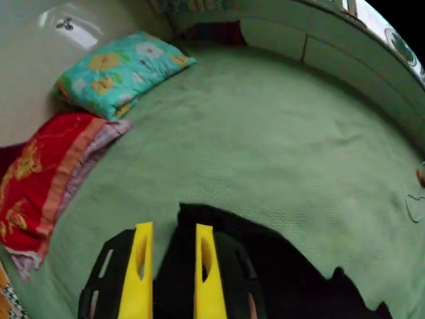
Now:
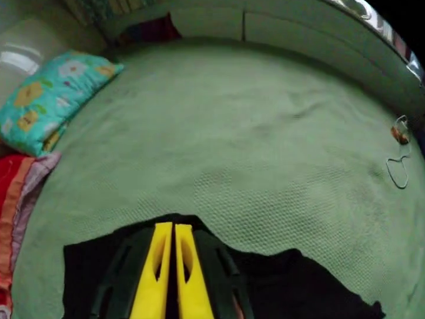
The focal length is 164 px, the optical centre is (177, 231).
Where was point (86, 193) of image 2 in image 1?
[160, 162]
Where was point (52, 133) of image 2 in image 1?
[125, 103]
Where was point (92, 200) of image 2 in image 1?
[166, 169]
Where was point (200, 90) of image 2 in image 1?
[267, 101]
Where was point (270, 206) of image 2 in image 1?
[313, 207]
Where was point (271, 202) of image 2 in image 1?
[315, 204]
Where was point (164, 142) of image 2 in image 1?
[237, 137]
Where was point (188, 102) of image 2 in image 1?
[257, 109]
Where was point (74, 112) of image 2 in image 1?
[147, 89]
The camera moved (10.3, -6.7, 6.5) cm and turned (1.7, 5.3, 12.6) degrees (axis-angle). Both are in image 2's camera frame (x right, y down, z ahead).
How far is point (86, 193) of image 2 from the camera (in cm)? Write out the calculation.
Same point in image 1: (160, 162)
Lens distortion: too large to triangulate
Depth ≈ 38.0 cm
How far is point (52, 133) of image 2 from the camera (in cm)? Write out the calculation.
Same point in image 1: (125, 103)
Lens distortion: too large to triangulate
Depth ≈ 44.9 cm
